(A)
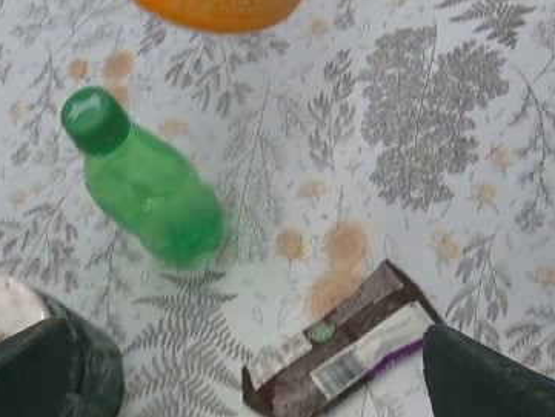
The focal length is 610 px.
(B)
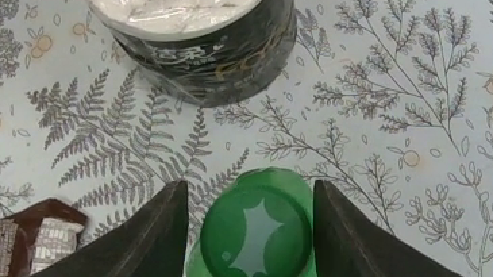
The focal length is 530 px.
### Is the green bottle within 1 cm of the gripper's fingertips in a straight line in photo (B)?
no

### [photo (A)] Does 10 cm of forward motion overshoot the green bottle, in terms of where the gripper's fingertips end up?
no

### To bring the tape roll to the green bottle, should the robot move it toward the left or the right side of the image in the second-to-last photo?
right

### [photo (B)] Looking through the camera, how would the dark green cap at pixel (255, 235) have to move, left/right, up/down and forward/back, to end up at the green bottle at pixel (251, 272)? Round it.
left: 0 cm, down: 1 cm, back: 0 cm

